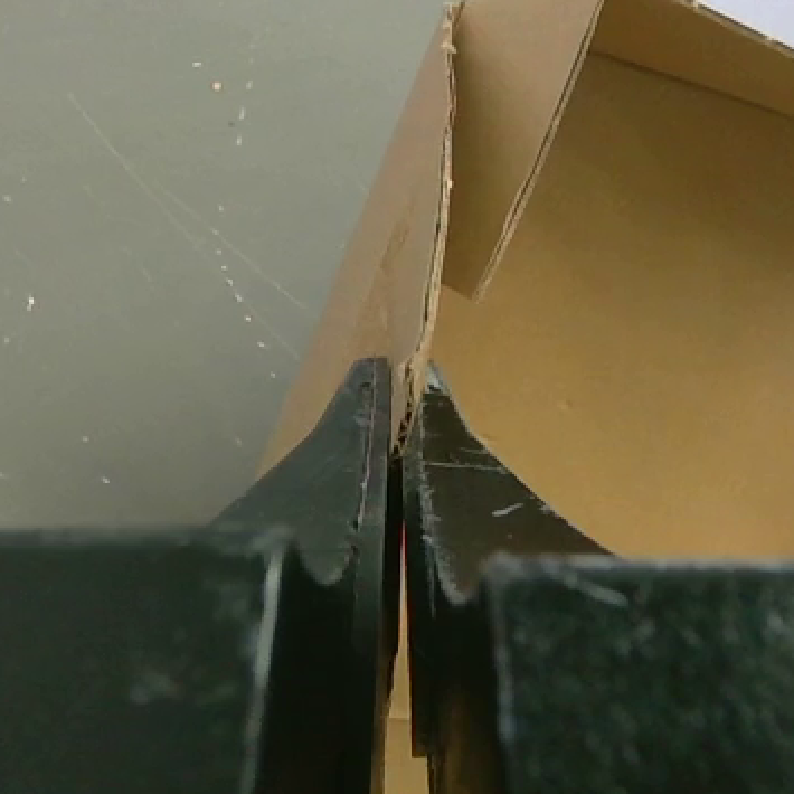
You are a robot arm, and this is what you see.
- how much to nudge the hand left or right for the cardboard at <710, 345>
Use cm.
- It comes to 9.2 cm right.
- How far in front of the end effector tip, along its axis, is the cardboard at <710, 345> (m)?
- 0.067 m ahead.
